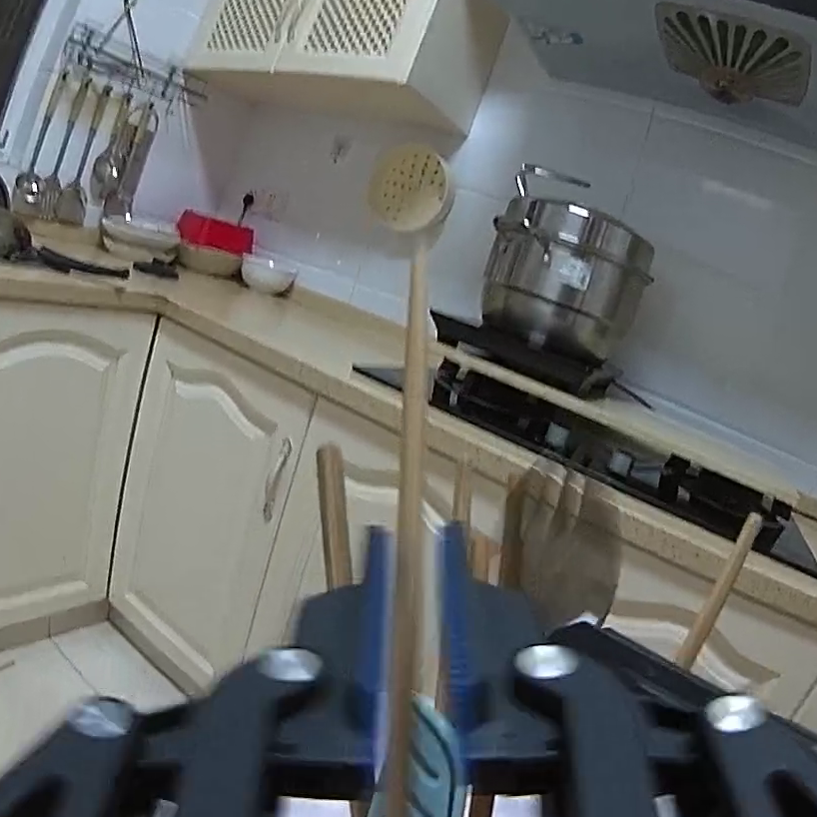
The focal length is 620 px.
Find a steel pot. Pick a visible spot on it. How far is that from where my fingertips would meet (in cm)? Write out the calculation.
Where the fingertips would meet: pixel (407, 550), depth: about 13.1 cm
Steel pot: pixel (565, 282), depth: about 95.1 cm
Forward = object depth - fingertip depth = 95.1 - 13.1 = 82.0 cm
Right of the fingertips: about 25.1 cm
Down from the fingertips: about -20.7 cm
Total distance = sqrt(forward^2 + right^2 + down^2) = sqrt(82.0^2 + 25.1^2 + (-20.7)^2) = 88.2 cm
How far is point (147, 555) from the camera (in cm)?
114.9
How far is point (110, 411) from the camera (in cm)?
107.7
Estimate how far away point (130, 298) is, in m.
1.018
